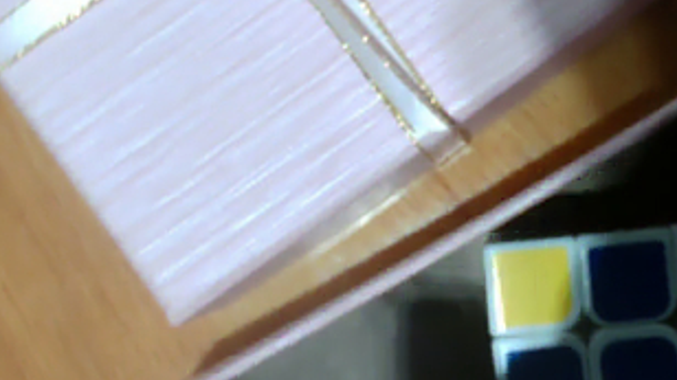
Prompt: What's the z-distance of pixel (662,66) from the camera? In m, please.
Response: 0.24 m

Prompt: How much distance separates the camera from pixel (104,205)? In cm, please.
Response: 23 cm

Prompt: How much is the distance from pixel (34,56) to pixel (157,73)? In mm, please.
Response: 28 mm

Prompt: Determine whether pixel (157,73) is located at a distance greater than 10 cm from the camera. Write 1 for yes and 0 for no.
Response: 1

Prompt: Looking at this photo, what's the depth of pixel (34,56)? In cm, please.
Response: 23 cm

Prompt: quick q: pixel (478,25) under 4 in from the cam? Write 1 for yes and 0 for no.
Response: 0

